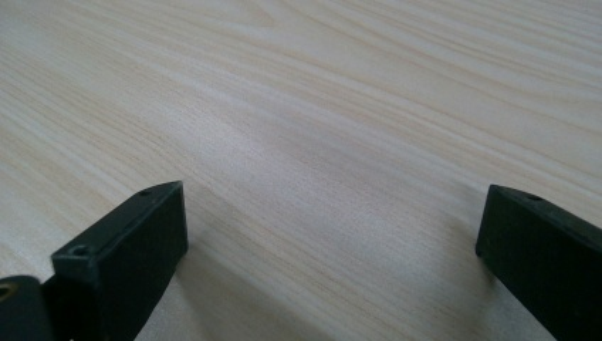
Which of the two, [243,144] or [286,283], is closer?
[286,283]

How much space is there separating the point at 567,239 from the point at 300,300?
65 millimetres

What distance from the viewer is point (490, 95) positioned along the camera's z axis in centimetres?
12.7

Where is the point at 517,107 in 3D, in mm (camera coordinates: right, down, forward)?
(88, -25, 124)

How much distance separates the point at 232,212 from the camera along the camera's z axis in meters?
0.103

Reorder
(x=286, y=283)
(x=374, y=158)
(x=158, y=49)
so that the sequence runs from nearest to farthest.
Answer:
(x=286, y=283) → (x=374, y=158) → (x=158, y=49)

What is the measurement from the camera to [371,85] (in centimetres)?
12.9

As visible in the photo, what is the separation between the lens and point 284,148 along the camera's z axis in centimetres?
11.5

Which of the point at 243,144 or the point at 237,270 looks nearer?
the point at 237,270

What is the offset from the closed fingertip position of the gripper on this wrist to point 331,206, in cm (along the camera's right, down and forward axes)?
(0.2, 0.6, -0.8)

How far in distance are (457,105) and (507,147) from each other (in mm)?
24

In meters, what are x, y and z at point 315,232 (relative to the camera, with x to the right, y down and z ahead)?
(0.005, 0.020, 0.100)

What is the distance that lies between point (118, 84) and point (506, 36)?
175 millimetres

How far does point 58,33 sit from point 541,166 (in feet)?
0.700

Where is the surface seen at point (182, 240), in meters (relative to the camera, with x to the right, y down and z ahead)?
(-0.033, 0.020, 0.087)

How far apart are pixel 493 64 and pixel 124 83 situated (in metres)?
0.160

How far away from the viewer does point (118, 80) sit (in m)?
0.130

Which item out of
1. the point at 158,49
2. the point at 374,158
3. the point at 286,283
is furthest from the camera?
the point at 158,49

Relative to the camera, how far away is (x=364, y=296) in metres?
0.091

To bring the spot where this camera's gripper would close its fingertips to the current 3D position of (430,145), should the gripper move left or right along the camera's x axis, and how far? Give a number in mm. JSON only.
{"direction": "right", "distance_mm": 40}

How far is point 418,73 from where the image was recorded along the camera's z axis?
0.435 ft

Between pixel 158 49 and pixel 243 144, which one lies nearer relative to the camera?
pixel 243 144

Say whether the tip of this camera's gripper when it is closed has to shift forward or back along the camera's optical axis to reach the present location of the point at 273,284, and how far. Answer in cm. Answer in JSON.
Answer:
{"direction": "back", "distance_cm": 2.0}

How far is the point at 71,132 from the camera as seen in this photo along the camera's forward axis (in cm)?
11.8

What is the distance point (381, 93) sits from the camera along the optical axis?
127 millimetres

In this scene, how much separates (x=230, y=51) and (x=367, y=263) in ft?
0.348

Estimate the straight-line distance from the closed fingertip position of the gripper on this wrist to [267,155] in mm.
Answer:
24
